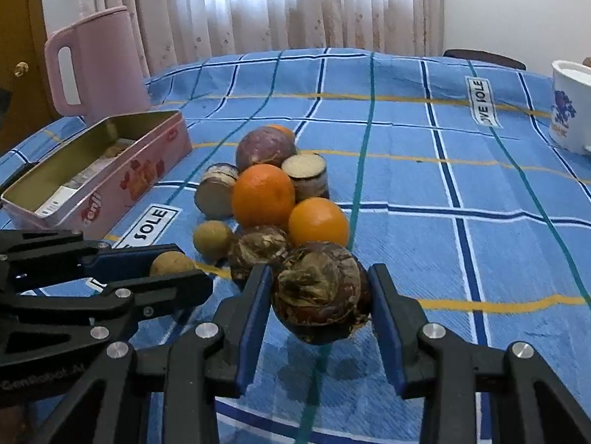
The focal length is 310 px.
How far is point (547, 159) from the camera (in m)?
0.262
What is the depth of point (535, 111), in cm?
34.1
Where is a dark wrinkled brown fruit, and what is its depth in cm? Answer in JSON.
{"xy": [320, 286], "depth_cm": 10.3}
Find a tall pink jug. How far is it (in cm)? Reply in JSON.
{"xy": [101, 43], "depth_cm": 38.2}
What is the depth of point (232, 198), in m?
0.194
